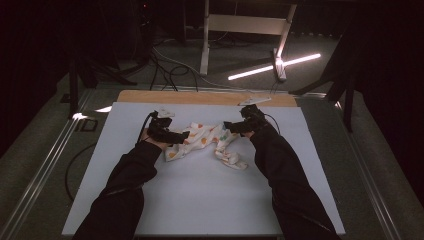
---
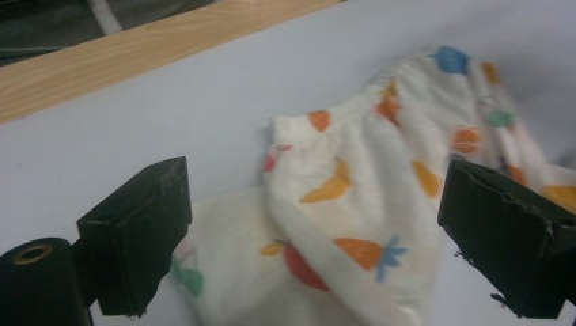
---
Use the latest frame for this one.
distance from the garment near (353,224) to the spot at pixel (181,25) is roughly 27.9 cm
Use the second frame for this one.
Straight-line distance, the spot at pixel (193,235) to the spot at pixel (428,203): 14.3 cm.
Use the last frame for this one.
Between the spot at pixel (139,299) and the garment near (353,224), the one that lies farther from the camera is the garment near (353,224).
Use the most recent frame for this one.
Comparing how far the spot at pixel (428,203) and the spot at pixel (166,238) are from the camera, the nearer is the spot at pixel (166,238).
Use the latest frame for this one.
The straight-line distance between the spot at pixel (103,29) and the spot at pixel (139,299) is 160.6 cm.
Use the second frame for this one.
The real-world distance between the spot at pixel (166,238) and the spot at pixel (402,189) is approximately 15.6 cm.
